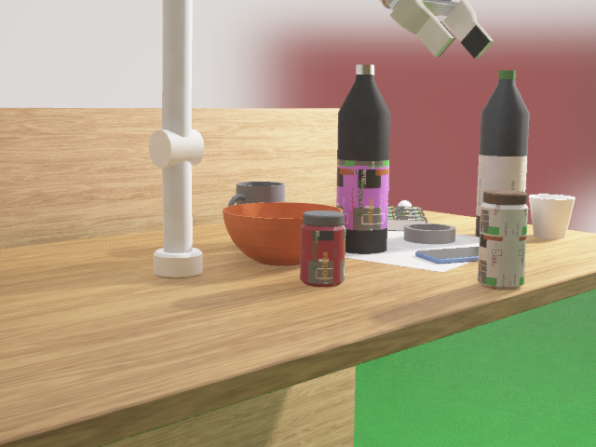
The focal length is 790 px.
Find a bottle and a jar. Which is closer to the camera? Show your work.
Bottle: pixel (364, 165), depth ≈ 129.2 cm
Jar: pixel (322, 249), depth ≈ 106.5 cm
Depths: 106.5 < 129.2
Closer: jar
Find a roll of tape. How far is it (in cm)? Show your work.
Pixel: (429, 235)
Opposite edges: (403, 233), (454, 233)
Apparent size = 454 − 403 = 51 px
Actual size ≈ 9.2 cm
Depth = focal length × actual size ÷ apparent size = 790 × 9.2 ÷ 51 = 142.5 cm
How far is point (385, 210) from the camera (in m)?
1.323
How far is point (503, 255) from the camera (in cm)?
106.0
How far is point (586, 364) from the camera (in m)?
3.285
